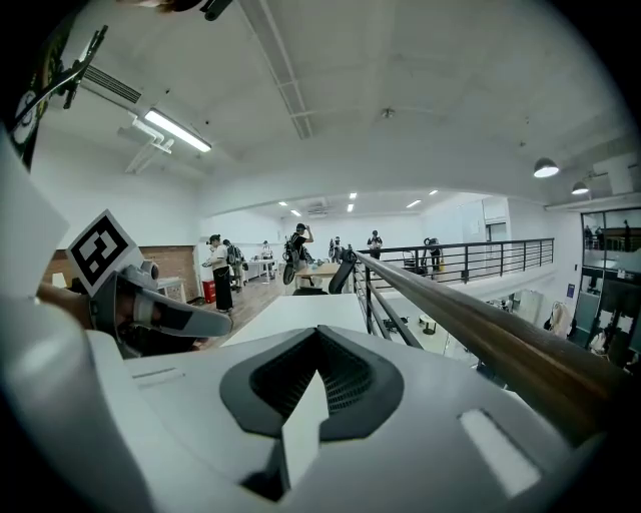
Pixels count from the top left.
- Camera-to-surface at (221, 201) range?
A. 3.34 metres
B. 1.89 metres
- B
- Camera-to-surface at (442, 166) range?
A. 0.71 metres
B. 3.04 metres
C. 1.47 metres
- C
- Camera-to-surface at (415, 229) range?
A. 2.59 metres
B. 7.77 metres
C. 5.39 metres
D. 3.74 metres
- D
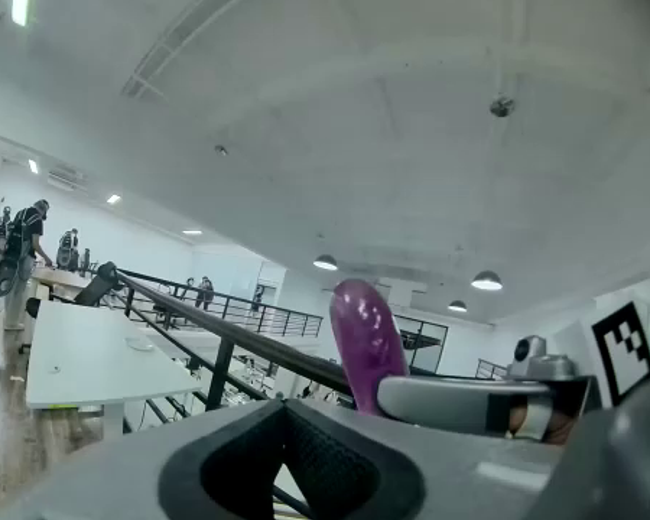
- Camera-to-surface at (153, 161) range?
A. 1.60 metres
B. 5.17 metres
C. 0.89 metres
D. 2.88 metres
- A
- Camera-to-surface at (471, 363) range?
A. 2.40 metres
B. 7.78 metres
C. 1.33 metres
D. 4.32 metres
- D
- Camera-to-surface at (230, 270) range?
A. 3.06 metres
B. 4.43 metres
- B
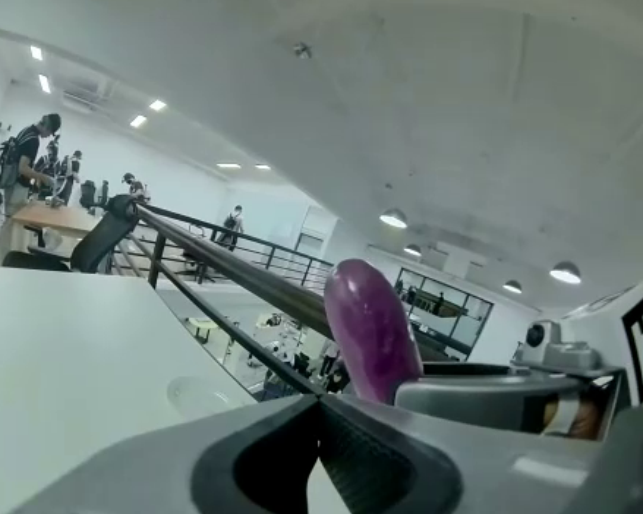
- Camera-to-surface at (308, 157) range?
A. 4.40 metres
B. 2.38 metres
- B
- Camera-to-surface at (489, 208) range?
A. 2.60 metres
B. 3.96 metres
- A
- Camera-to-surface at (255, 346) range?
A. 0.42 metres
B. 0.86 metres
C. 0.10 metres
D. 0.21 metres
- A
